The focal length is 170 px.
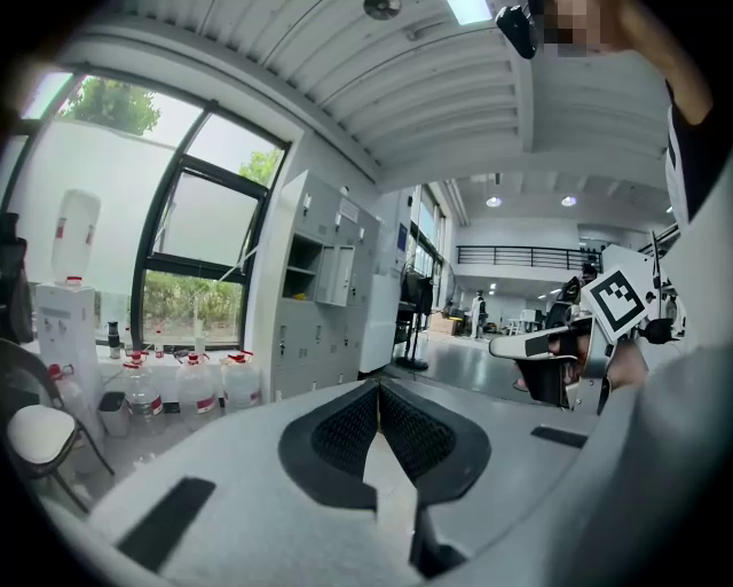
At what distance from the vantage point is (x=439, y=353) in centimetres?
269.7

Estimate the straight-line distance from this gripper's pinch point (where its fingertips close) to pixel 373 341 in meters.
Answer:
1.68

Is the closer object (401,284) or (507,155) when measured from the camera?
(507,155)

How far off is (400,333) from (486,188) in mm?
5452

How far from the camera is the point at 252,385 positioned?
100.7 cm

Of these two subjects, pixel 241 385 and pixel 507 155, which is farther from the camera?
pixel 507 155

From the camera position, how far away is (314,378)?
1.24 meters

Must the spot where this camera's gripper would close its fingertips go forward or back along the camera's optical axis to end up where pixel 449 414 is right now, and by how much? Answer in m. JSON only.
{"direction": "back", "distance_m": 0.050}

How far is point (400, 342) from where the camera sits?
8.300 ft

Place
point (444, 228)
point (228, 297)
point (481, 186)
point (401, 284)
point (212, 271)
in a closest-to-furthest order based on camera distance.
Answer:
point (212, 271) < point (228, 297) < point (401, 284) < point (481, 186) < point (444, 228)

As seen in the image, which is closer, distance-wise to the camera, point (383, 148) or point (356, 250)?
point (356, 250)

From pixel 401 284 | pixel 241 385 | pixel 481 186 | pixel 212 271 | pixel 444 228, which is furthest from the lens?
pixel 444 228

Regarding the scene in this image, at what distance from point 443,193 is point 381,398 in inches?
241.58

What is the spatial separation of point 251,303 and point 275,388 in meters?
0.78

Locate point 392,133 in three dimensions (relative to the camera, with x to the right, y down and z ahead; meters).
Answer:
(0.254, -1.856, 1.574)

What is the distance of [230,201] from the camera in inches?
48.04

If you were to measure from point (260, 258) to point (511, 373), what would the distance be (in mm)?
3265

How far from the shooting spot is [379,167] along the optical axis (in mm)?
2132

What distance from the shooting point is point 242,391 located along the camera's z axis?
0.94 metres

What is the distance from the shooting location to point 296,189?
3.524 feet

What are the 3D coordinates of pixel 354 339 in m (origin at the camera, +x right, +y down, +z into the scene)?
(-0.147, 0.430, 1.574)

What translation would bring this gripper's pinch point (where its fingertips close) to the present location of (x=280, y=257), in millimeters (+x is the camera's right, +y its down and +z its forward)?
(-591, -289, 924)

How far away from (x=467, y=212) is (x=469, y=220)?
329 millimetres

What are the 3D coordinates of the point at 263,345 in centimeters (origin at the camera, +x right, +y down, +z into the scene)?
(-72.1, 35.3, 104.4)

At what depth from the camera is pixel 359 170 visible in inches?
78.42

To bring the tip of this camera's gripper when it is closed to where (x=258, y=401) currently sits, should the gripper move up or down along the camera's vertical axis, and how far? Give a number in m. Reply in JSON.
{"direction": "down", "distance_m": 0.738}

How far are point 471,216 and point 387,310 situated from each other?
255.67 inches
